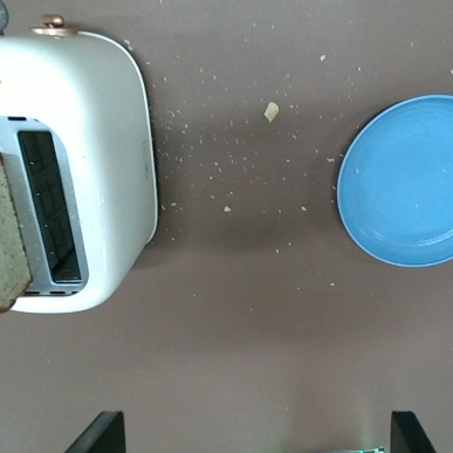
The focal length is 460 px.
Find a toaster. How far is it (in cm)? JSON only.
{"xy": [56, 91], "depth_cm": 31.8}
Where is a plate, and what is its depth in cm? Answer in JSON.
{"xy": [426, 174], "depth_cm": 51.4}
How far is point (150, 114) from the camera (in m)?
0.478
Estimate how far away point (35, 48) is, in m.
0.314
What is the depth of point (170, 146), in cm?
49.4
